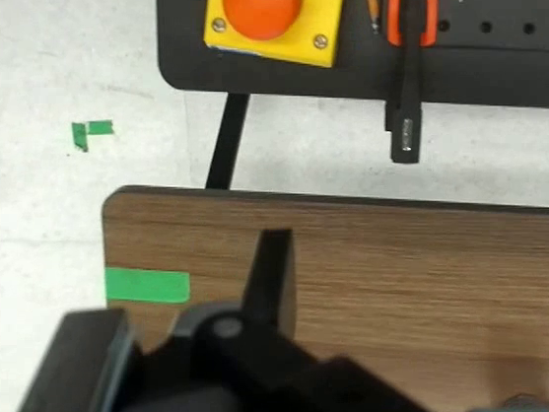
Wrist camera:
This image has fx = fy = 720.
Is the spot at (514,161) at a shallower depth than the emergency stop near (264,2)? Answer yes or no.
No.

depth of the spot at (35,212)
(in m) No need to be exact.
About 1.37 m.

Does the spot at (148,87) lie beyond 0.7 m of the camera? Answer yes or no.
Yes.

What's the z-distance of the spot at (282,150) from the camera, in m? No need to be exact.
About 1.23 m.

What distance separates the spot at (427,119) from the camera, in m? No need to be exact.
About 1.17 m.

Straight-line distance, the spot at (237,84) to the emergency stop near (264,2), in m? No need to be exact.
About 0.11 m.

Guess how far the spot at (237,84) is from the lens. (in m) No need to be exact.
About 0.46 m.

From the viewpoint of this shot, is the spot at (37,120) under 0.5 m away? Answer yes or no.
No.

